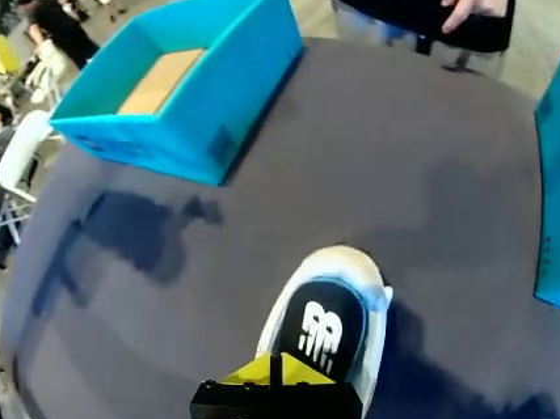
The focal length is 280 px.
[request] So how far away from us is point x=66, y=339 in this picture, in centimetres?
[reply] That's 33.4 cm.
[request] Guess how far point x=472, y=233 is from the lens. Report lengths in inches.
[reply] 9.7 in.
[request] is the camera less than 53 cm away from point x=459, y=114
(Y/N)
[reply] Y
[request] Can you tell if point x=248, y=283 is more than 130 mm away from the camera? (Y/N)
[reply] Y
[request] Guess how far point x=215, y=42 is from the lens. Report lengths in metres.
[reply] About 0.259 m from the camera.
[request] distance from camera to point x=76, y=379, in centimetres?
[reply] About 30.1 cm from the camera.
